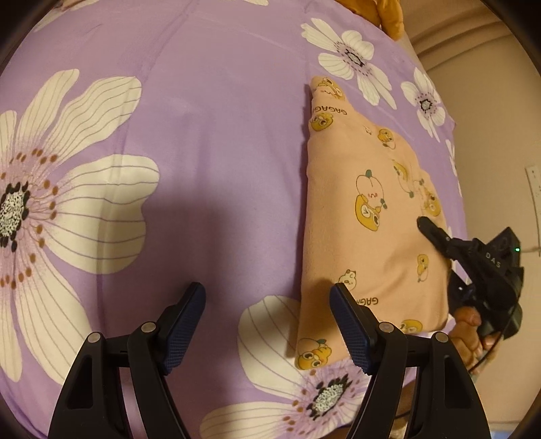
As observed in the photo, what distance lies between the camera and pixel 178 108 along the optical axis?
0.120 metres

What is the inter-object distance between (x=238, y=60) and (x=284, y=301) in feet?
0.695

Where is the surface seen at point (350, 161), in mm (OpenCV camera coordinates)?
(63, -53, 148)

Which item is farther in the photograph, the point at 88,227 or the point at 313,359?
the point at 313,359

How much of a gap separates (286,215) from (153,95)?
13.4 cm

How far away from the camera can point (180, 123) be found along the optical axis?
120 millimetres

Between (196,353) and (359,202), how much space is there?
150 millimetres

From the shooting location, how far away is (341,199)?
14.0cm

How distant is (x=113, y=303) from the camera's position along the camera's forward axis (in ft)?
0.287

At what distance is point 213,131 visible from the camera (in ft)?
0.428

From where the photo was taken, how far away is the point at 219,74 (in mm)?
139

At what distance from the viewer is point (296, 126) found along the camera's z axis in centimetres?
16.5

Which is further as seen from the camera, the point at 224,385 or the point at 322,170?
the point at 322,170

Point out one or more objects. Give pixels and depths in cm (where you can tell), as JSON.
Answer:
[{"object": "small peach garment", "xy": [368, 216], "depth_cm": 14.6}, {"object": "beige wall", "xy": [493, 134]}, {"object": "purple flowered bedsheet", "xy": [210, 142], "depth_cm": 12.8}]

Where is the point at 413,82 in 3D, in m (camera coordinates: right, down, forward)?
(0.379, -0.392, 0.349)

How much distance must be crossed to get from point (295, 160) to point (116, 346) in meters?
0.163

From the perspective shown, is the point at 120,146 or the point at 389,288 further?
the point at 389,288

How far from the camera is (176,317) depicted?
7.7cm
